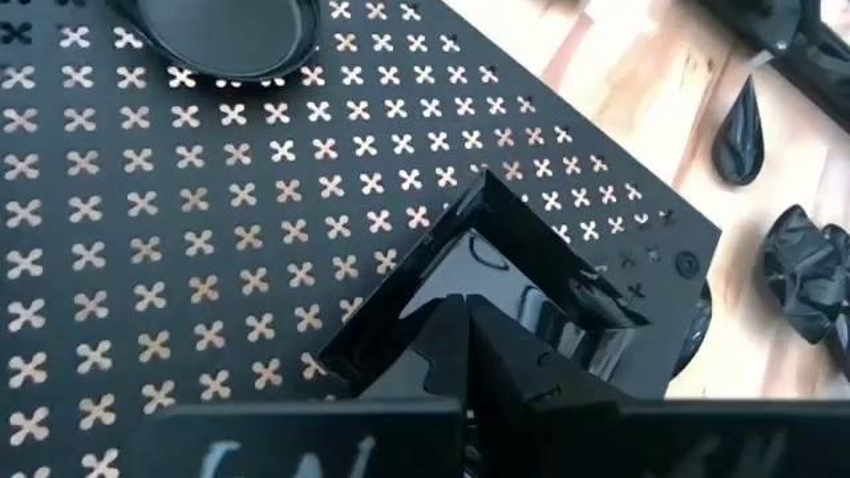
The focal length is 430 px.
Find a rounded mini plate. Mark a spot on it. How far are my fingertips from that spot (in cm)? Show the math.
Where the fingertips would meet: pixel (468, 318), depth ≈ 11.0 cm
Rounded mini plate: pixel (234, 39), depth ≈ 11.7 cm
Forward = object depth - fingertip depth = 11.7 - 11.0 = 0.7 cm
Right of the fingertips ≈ -6.4 cm
Down from the fingertips ≈ -7.5 cm
Total distance = sqrt(forward^2 + right^2 + down^2) = sqrt(0.7^2 + (-6.4)^2 + (-7.5)^2) = 9.9 cm
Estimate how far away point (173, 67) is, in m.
0.112
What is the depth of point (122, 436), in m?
0.090
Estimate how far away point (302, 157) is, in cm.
11.7
